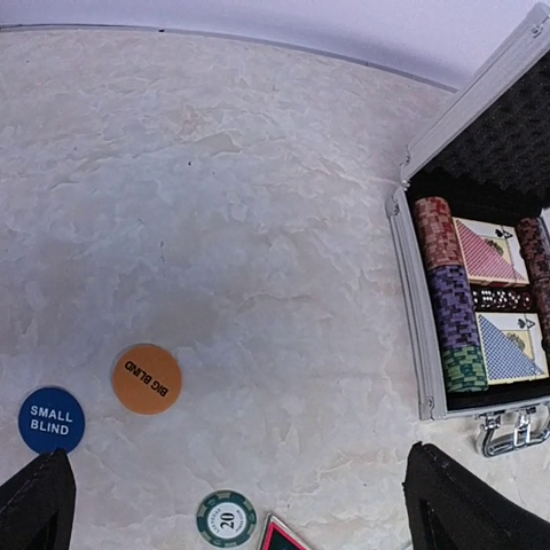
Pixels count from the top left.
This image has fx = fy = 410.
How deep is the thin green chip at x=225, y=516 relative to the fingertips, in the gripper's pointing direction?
8.2cm
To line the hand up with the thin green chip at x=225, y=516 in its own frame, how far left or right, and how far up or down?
left: 0.6cm and down: 16.3cm
